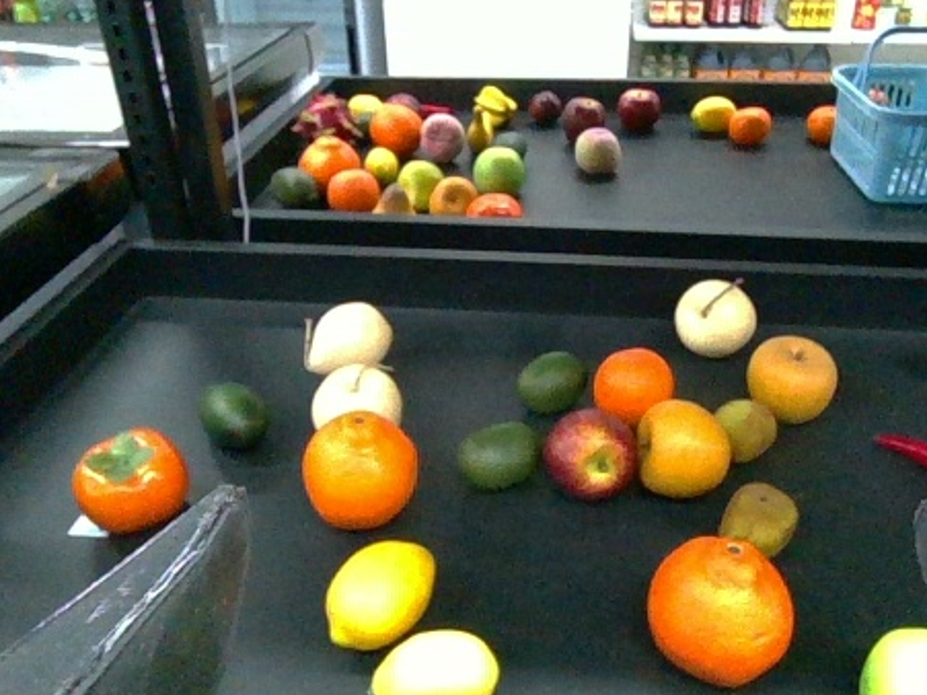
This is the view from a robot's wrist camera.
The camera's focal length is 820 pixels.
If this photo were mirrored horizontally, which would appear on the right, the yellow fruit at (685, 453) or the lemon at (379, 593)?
The lemon
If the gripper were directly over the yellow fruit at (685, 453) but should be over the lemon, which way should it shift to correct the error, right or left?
Left
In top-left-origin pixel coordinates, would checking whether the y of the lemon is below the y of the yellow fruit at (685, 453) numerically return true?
No
